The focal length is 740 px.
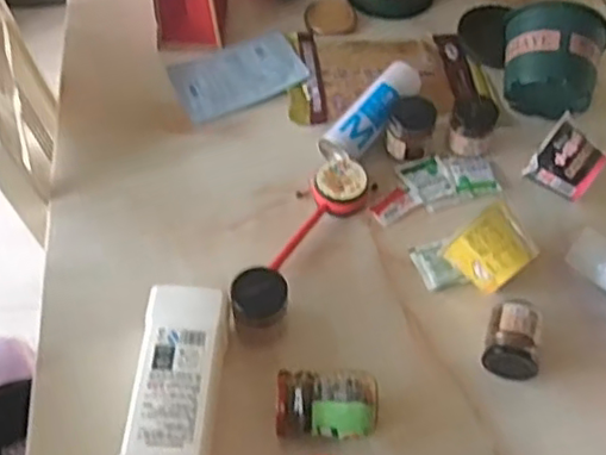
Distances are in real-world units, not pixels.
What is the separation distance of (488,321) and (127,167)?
0.485 metres

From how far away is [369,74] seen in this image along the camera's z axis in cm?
101.2

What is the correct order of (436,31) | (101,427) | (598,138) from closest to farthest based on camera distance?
(101,427)
(436,31)
(598,138)

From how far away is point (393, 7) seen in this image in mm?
1099

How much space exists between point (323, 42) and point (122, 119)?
305mm

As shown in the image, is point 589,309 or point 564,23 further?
point 564,23

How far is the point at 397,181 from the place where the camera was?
92.8 centimetres

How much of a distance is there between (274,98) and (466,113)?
26.3 centimetres

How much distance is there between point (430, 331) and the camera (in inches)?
31.89

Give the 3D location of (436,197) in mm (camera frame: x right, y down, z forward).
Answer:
(166, -38, 912)

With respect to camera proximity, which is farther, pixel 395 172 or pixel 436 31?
pixel 436 31

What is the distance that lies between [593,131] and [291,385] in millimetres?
778

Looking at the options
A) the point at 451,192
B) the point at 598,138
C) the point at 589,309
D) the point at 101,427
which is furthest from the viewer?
the point at 598,138

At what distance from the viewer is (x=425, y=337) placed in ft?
2.646

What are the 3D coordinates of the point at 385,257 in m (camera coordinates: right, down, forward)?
(0.097, 0.036, 0.864)

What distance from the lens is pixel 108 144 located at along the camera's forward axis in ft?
3.197

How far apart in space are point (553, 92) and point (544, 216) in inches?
6.14

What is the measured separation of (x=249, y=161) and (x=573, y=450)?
51.0 cm

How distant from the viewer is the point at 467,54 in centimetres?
105.6

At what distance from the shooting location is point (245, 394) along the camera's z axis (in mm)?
770

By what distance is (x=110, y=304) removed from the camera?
81.0 cm

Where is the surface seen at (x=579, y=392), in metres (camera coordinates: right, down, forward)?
(0.292, 0.174, 0.771)
